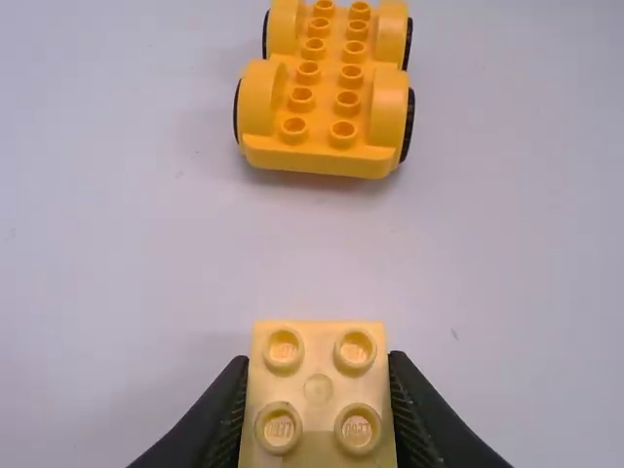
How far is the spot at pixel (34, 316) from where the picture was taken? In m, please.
About 0.114 meters.
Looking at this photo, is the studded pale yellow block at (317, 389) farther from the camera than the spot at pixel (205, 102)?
No
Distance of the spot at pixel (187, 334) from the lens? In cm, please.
11.1 centimeters, roughly.
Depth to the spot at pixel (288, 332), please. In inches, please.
I'd say 3.5 inches.
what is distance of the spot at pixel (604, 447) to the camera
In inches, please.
Approximately 3.8 inches.
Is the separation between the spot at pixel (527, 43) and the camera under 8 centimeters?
No
